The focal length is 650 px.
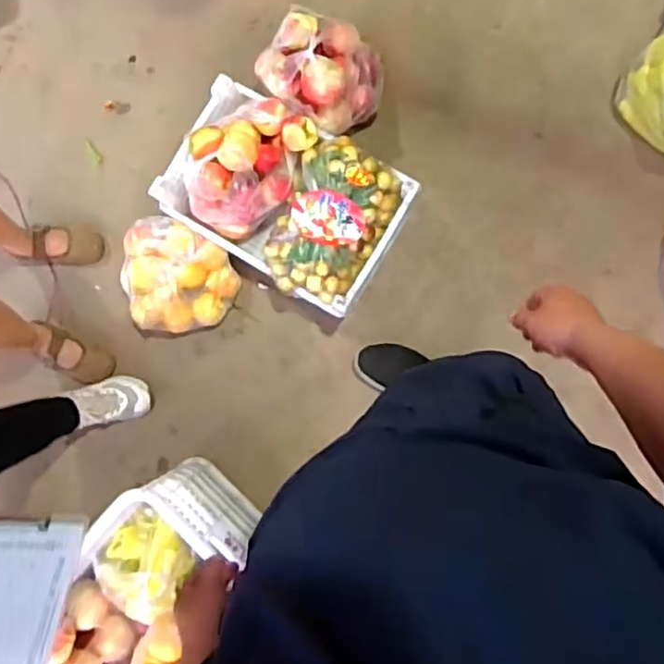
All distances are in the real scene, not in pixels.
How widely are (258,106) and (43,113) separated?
57.0 centimetres

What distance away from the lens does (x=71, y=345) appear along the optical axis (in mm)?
1429

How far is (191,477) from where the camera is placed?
1.27 metres

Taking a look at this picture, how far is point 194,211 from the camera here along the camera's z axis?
1326 mm

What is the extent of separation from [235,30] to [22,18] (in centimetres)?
54.6

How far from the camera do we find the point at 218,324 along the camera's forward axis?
4.691 feet

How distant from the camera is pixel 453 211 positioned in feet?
4.66

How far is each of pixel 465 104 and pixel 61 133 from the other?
0.94 metres

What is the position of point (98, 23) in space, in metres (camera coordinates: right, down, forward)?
(-0.555, -0.733, 1.454)

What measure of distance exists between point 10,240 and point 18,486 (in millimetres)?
543

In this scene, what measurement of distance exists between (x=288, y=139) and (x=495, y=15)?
0.56 m

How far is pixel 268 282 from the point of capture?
4.771 feet

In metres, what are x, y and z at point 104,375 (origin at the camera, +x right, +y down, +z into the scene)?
(-0.516, 0.094, 1.465)

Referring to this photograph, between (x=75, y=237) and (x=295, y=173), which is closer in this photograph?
(x=295, y=173)

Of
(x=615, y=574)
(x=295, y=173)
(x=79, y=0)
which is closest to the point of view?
(x=615, y=574)

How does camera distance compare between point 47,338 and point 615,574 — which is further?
point 47,338

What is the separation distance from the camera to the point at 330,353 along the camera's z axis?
4.880 ft

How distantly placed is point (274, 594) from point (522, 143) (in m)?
1.26

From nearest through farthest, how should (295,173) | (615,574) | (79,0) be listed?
(615,574) → (295,173) → (79,0)

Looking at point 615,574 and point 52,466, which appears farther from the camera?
point 52,466

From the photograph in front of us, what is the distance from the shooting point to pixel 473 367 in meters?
0.69

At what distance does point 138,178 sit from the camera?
4.853ft

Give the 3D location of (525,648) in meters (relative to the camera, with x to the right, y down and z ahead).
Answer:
(0.067, 0.110, 0.245)
